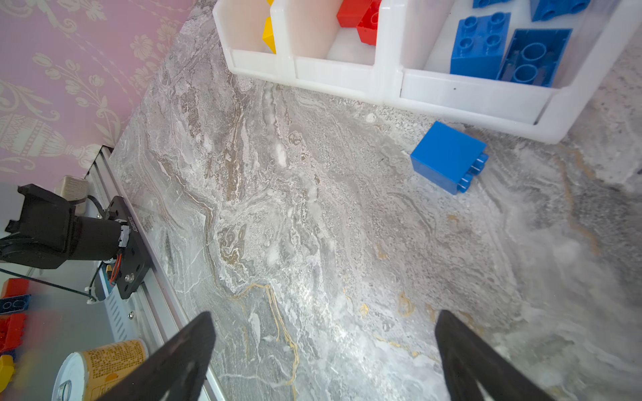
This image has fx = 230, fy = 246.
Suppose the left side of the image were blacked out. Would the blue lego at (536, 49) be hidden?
no
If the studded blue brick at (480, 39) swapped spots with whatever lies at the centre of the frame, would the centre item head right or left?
right
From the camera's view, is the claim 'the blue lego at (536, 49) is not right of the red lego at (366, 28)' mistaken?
yes
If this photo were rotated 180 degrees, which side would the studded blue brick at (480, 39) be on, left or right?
left
